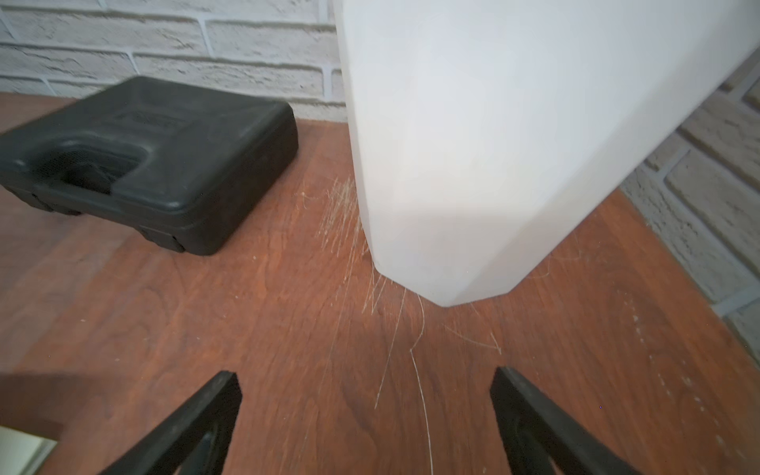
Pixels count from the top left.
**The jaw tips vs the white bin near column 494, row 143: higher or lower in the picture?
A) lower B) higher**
A) lower

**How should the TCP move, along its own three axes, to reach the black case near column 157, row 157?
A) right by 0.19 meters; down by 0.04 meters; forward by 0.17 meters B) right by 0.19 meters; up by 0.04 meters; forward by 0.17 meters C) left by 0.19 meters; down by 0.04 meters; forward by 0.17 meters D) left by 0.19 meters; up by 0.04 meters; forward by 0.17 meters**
D) left by 0.19 meters; up by 0.04 meters; forward by 0.17 meters

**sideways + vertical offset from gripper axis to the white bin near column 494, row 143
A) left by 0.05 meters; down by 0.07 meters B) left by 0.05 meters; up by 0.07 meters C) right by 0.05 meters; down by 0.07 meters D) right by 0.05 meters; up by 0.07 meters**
D) right by 0.05 meters; up by 0.07 meters

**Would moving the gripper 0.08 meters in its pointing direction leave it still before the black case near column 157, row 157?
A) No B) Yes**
B) Yes

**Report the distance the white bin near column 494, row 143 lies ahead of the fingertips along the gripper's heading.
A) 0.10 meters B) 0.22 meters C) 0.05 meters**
C) 0.05 meters

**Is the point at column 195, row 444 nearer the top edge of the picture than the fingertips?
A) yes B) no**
B) no

